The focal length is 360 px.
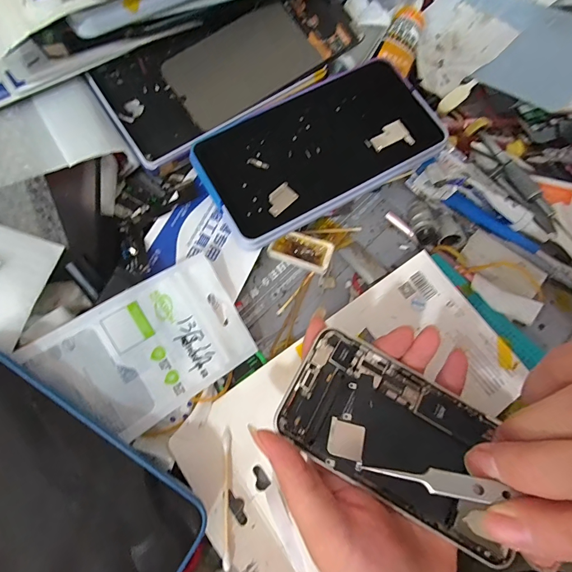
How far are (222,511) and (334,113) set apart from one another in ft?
0.993

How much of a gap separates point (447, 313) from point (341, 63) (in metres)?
0.228

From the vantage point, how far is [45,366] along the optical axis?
0.677 ft

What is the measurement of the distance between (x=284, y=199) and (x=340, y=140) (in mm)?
72

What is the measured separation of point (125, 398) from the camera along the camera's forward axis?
0.213 meters

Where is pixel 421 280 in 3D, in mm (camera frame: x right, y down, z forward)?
(102, -4, 279)

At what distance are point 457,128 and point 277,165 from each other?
0.576ft

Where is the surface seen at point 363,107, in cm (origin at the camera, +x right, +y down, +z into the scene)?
(6.4, -14.9, 30.1)

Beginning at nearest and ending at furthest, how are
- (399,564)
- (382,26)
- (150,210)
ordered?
(399,564) → (150,210) → (382,26)

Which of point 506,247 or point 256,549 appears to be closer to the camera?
point 256,549

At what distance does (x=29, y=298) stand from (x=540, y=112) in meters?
0.420

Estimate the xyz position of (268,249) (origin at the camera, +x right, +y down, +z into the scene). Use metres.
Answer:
(-0.014, -0.028, 0.275)

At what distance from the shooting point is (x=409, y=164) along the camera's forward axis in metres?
0.314

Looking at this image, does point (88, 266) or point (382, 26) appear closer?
point (88, 266)

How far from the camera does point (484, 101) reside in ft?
1.112

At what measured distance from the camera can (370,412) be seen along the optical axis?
0.212 metres

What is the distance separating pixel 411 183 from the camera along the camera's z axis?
1.043ft

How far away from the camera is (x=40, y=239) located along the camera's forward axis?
21.9 cm

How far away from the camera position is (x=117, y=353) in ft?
0.702

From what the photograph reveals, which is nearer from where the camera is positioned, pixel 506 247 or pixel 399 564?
pixel 399 564

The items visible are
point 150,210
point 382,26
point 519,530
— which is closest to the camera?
point 519,530

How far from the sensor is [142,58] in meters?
0.288

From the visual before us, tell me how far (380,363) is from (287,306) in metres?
0.087
